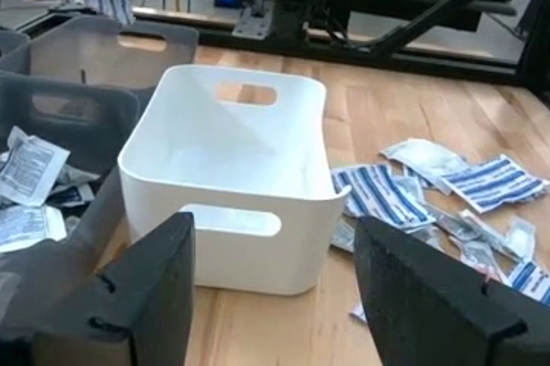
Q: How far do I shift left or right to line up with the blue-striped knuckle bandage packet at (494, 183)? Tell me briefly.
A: It's 233 mm to the right.
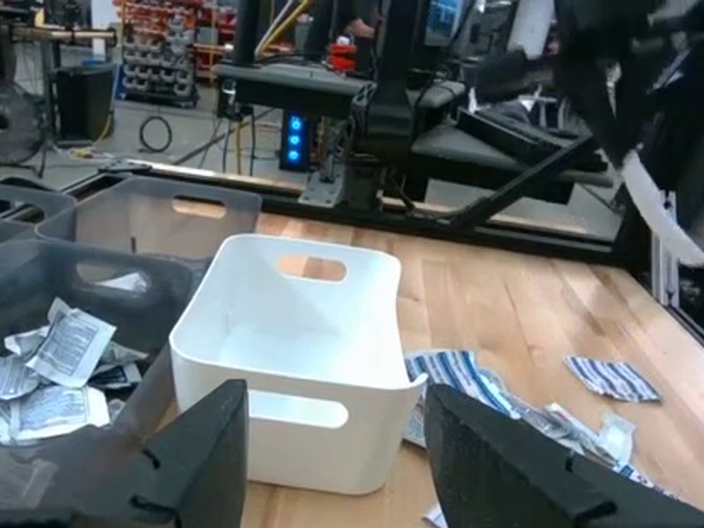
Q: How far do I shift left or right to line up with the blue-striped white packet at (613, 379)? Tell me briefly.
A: It's 262 mm to the right.
